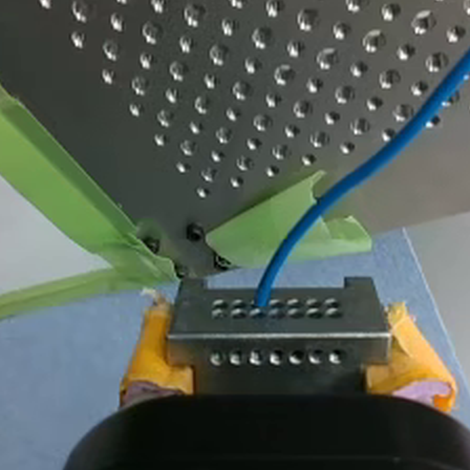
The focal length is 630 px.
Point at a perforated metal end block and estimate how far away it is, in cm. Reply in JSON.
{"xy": [296, 345], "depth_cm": 11.5}
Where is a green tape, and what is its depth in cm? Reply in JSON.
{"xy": [244, 240], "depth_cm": 35.7}
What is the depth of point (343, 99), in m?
0.284
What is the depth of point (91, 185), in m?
0.335
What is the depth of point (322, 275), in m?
0.398
